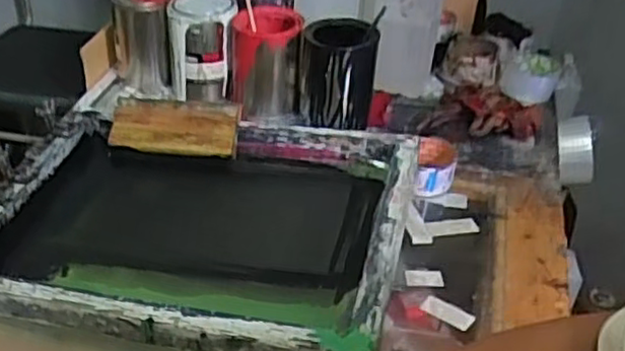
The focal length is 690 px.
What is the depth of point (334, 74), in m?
0.99
